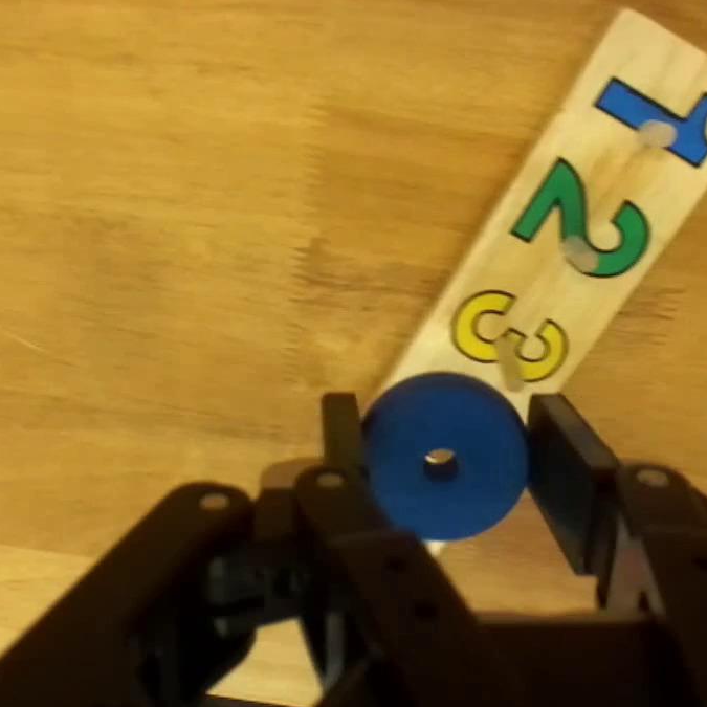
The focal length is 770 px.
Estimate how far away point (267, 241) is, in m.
0.274
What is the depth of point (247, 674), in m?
0.351
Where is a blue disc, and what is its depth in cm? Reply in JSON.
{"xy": [442, 427], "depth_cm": 16.9}
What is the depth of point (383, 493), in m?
0.173
